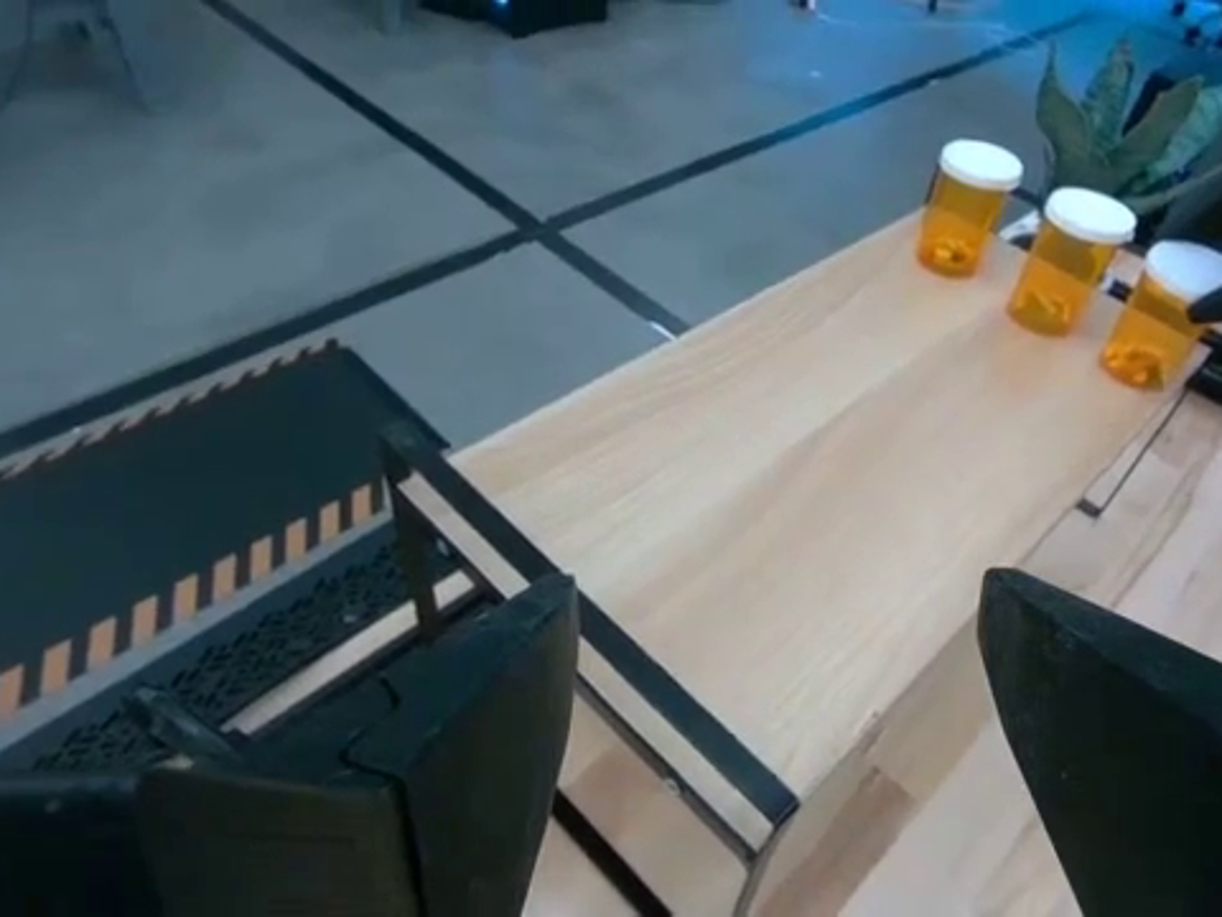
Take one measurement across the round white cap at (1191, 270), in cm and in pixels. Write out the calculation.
Physical span ≈ 3.6 cm
Edges: (1154, 248), (1219, 287)
Apparent span = √((1219 − 1154)² + (287 − 248)²) = 76 px
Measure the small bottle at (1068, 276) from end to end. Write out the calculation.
Physical span ≈ 7.7 cm
Edges: (1047, 336), (1098, 194)
Apparent span = √((1098 − 1047)² + (336 − 194)²) = 151 px
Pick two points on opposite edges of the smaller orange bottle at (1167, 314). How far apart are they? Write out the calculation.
Physical span ≈ 3.6 cm
Edges: (1132, 293), (1197, 333)
Apparent span = √((1197 − 1132)² + (333 − 293)²) = 76 px
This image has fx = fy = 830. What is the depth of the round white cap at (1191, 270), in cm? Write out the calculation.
Distance = focal length × physical span / apparent span = 830 × 3.6 / 76 = 39.3 cm
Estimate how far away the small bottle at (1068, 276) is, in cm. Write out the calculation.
Distance = focal length × physical span / apparent span = 830 × 7.7 / 151 = 42.3 cm
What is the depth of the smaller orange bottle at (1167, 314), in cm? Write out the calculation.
Distance = focal length × physical span / apparent span = 830 × 3.6 / 76 = 39.3 cm
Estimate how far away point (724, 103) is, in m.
2.955
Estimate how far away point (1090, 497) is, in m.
0.588
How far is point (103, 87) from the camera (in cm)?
251.1
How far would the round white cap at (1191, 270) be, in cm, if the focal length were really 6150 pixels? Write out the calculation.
Distance = focal length × physical span / apparent span = 6150 × 3.6 / 76 = 291.3 cm
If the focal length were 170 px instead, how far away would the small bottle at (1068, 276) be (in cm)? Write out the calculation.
Distance = focal length × physical span / apparent span = 170 × 7.7 / 151 = 8.7 cm
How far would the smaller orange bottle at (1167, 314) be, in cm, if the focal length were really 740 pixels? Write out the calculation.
Distance = focal length × physical span / apparent span = 740 × 3.6 / 76 = 35.1 cm
